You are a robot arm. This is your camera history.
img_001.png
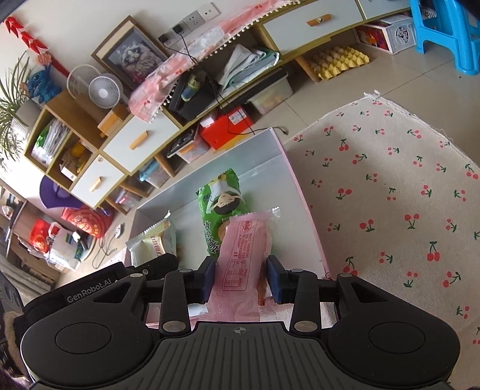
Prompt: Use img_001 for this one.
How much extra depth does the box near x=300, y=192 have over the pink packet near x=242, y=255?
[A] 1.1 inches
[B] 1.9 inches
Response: B

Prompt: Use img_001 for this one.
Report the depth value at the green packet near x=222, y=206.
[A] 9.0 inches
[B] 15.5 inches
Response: A

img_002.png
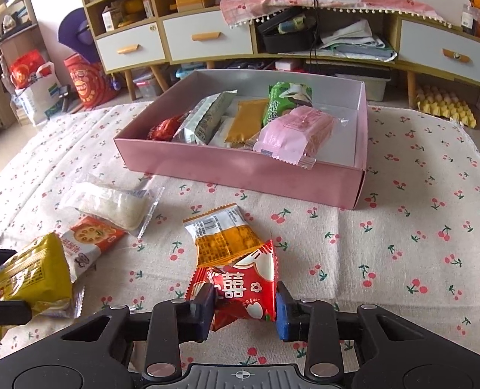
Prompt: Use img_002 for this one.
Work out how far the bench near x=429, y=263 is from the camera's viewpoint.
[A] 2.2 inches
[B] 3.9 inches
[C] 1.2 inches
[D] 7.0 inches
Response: D

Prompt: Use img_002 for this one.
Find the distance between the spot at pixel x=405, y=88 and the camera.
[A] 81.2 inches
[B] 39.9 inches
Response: B

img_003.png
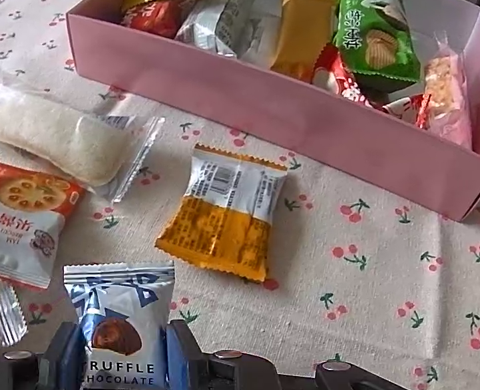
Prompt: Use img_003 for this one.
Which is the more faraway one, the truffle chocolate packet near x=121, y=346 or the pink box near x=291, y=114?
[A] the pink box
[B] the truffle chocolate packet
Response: A

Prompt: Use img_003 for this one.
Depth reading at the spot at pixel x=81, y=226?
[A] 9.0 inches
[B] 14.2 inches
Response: A

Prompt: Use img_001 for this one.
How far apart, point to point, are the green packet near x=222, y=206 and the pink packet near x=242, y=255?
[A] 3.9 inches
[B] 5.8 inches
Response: A

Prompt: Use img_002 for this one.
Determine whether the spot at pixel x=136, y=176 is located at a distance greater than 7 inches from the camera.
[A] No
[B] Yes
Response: B

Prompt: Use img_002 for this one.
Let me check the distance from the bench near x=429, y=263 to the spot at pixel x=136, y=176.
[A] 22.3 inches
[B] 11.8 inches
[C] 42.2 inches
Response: B

